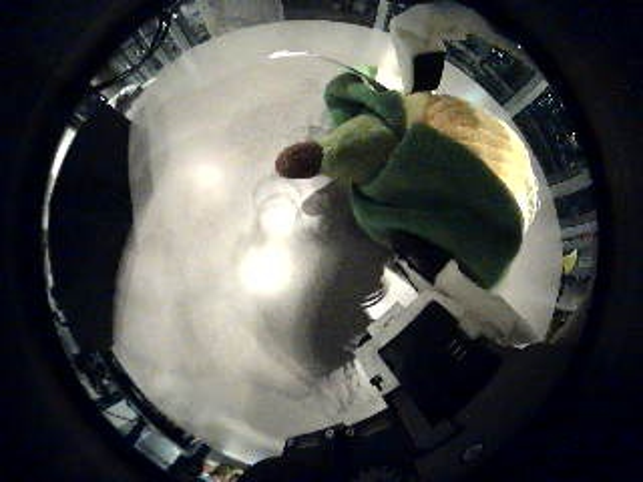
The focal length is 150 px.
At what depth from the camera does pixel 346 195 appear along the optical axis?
0.09 metres

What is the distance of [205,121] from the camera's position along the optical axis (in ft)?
0.32

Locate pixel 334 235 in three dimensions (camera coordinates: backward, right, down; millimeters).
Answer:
(-88, 9, -1)

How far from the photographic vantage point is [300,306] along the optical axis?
0.08 metres

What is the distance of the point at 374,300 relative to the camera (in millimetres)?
84

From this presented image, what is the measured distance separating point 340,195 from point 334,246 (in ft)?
0.10

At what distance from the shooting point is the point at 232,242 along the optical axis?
0.287 ft

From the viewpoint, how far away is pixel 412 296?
0.275 feet

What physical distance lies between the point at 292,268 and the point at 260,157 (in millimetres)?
77

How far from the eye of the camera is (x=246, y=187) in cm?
9.0

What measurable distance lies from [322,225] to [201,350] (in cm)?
13.4

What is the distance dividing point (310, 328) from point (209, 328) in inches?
2.89

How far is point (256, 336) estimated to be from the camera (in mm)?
82

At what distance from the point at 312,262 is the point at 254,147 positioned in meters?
0.09

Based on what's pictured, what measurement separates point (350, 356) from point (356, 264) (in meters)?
0.06

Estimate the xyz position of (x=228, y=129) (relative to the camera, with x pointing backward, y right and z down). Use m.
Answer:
(-0.095, -0.075, -0.090)

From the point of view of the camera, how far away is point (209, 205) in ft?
0.29

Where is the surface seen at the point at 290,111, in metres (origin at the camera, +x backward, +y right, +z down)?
(-0.097, -0.023, -0.101)
